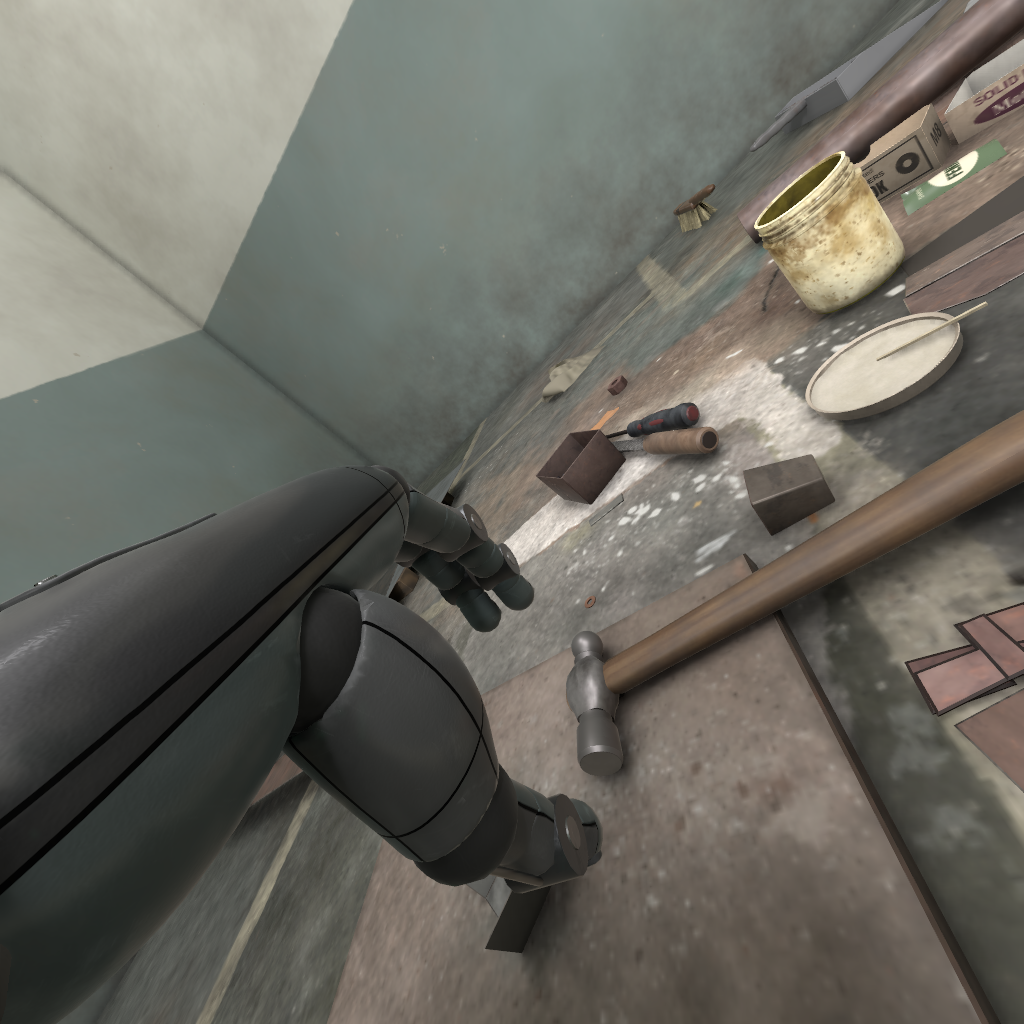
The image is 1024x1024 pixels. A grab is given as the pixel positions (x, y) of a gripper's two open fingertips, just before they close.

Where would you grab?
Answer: [[751, 524], [845, 466]]

